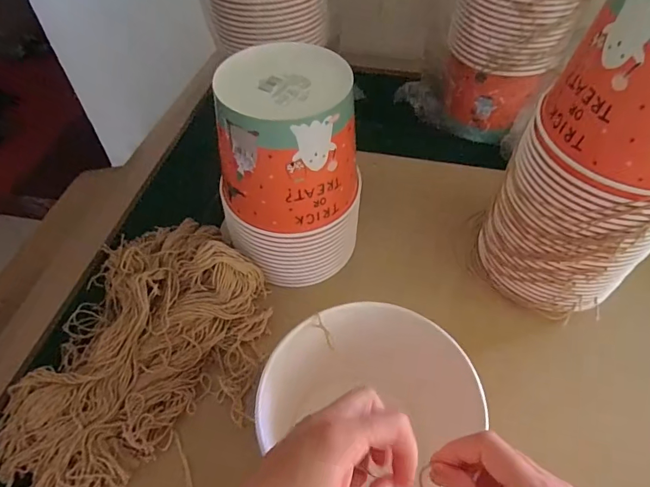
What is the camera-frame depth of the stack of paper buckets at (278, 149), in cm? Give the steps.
Edges: (279, 42), (298, 287)
Physical size across the view ~ 26.3 cm
Size in pixels = sqrt((298 - 279)**2 + (287 - 42)**2) = 246 px
Focal length ~ 430 px
Depth = focal length * physical size / size in pixels = 430 * 26.3 / 246 = 46.0 cm
